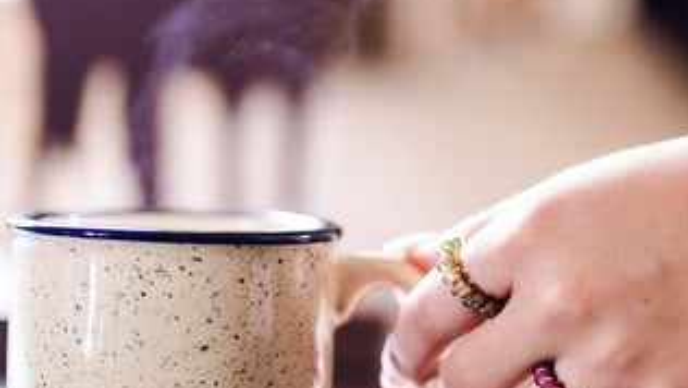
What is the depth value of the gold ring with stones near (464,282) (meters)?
Close to 0.522 meters.
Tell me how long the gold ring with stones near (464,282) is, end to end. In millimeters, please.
21 millimeters end to end.
